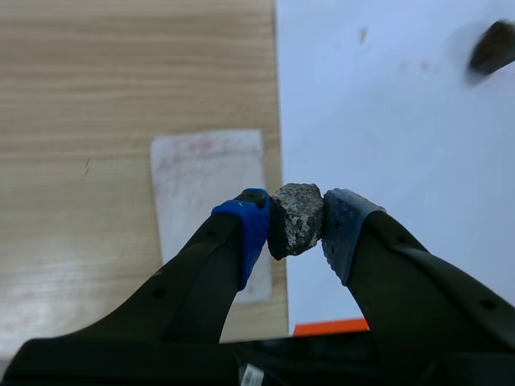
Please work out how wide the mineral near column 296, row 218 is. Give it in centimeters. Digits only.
2.3

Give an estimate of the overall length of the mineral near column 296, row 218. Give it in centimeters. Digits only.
3.3

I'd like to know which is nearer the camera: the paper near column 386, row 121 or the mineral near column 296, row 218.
mineral

